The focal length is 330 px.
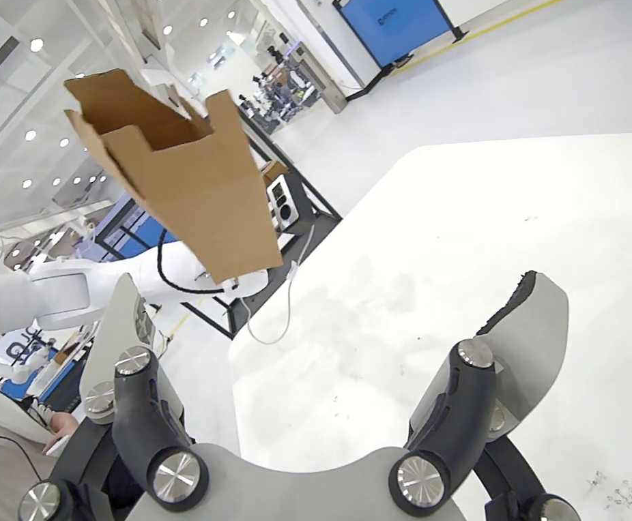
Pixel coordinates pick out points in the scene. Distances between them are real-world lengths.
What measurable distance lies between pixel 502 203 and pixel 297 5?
14.956ft

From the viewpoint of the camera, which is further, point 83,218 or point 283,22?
point 83,218

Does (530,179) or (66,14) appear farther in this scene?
(66,14)

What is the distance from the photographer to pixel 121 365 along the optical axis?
8.6cm

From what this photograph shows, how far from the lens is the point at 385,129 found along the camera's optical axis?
120.14 inches

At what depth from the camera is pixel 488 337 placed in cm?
8.9

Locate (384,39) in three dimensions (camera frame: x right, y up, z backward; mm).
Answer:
(788, 2661, -3873)

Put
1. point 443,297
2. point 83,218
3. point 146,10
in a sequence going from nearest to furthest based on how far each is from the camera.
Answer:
point 443,297 < point 146,10 < point 83,218

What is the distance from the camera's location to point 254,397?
525 millimetres

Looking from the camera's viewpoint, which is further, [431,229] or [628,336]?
[431,229]

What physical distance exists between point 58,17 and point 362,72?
3818mm

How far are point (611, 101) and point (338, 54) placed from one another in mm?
3610

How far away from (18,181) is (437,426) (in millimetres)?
6700

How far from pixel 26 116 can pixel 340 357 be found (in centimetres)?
592.5

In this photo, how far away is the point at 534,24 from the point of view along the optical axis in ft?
7.527

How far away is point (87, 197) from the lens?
5.207 meters

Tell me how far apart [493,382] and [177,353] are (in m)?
3.396

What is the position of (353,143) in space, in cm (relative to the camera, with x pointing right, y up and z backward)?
(34.9, 121.4, -346.1)

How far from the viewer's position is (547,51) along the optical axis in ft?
6.354

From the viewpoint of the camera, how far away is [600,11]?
1.789 metres

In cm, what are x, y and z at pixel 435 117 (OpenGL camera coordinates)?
(87.3, 106.5, -244.5)

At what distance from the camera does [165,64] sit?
5.028m

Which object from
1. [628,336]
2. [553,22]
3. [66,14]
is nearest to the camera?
[628,336]
